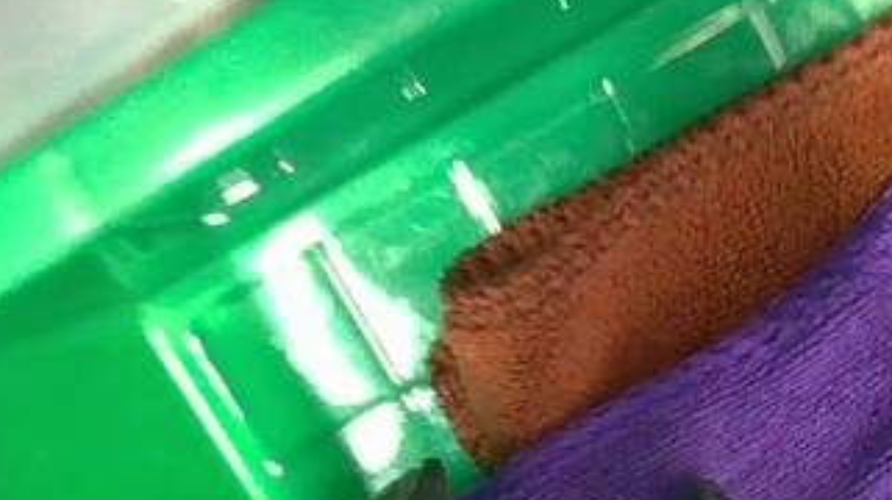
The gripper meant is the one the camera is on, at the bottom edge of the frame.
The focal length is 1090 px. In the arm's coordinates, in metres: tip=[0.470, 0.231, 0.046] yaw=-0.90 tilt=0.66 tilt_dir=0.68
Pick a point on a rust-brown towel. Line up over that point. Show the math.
Rust-brown towel: pixel (618, 279)
Spot straight below the gripper: (562, 488)
Gap right in the image ≈ 0.007 m
Gap up in the image ≈ 0.029 m
Image right, in the arm's axes = (cos(yaw), sin(yaw)) = (cos(-0.90), sin(-0.90)) = (0.622, -0.783)
Image up, in the arm's axes = (-sin(yaw), cos(yaw)) = (0.783, 0.622)
Move = gap right × image right + gap up × image up = 0.007 × (0.622, -0.783) + 0.029 × (0.783, 0.622) = (0.027, 0.013) m
New position = tip + move = (0.470, 0.231) + (0.027, 0.013) = (0.497, 0.244) m
Distance to move = √(0.027² + 0.013²) = 0.030 m
Lined up before moving (within 0.02 m)? 0.030 ≥ 0.02, so no
